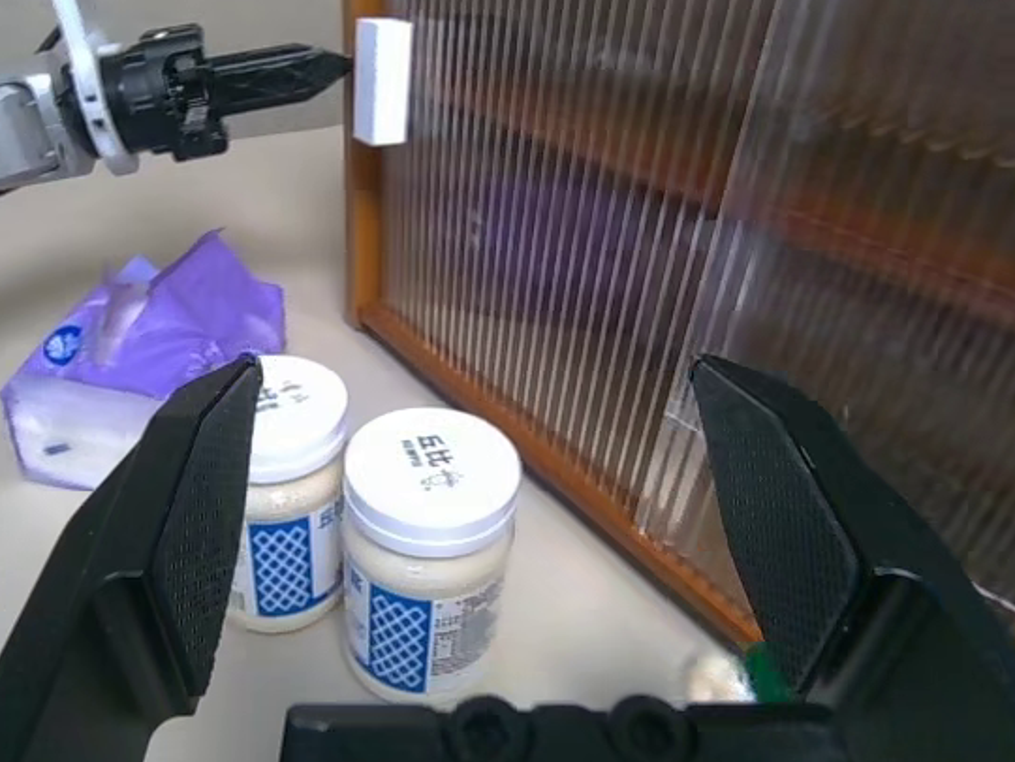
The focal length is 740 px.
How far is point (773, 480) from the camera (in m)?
0.08
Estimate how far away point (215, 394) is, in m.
0.09
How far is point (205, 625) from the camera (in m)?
0.08
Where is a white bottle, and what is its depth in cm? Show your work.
Location: (433, 480)
Edges: (344, 555), (508, 555)
Size in the image = 508 − 344 = 164 px
True size ≈ 5.0 cm
Distance = focal length × true size ÷ size in the image = 740 × 5.0 ÷ 164 = 22.6 cm
